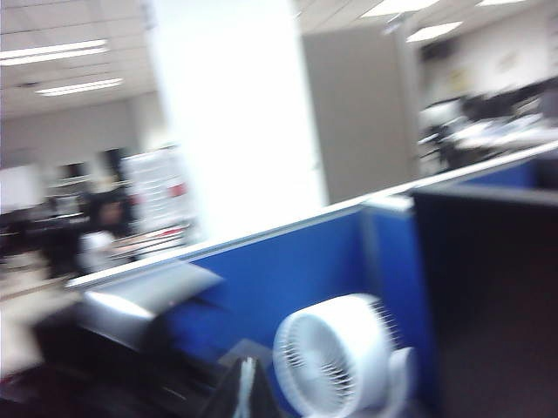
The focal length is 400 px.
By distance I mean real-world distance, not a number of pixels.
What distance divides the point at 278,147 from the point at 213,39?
0.559m

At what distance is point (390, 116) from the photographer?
198.3cm

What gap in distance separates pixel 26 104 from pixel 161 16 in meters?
3.212

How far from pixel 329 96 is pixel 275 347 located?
138.1 cm

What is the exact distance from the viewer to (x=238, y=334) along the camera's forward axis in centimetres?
76.6

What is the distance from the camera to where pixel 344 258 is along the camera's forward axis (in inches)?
33.60

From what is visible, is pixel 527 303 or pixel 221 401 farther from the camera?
pixel 527 303

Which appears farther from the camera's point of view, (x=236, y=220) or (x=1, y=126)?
(x=1, y=126)

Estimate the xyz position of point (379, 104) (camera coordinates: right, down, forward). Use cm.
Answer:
(47.2, -51.3, 196.2)

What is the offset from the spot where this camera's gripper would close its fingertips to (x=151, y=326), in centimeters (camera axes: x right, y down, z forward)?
(-6.6, 3.0, 12.8)

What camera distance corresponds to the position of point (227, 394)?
0.081 m

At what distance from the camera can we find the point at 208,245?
73.3 cm

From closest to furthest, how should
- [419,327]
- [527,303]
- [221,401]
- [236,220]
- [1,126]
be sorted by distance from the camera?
1. [221,401]
2. [527,303]
3. [419,327]
4. [236,220]
5. [1,126]

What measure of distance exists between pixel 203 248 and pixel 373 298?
408 millimetres

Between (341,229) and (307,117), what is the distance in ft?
3.807

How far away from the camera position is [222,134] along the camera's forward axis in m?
1.822

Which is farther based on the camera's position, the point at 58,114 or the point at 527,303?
the point at 58,114

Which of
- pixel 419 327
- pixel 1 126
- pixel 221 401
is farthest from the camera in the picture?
pixel 1 126

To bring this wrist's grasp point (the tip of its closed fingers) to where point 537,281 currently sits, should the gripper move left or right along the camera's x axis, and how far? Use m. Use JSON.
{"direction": "right", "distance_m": 0.234}

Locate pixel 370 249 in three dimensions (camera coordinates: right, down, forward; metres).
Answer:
(0.190, 0.092, 0.868)

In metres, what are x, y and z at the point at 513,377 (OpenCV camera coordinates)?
(0.235, 0.175, 0.408)

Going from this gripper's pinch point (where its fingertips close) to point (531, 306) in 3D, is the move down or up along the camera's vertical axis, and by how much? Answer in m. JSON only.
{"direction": "down", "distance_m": 0.054}

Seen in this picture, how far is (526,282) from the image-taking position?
0.364m

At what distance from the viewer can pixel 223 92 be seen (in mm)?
1808

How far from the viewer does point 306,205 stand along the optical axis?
6.319 feet

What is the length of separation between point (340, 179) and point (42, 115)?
3.671m

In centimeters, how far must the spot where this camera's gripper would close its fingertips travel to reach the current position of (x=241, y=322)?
70.0
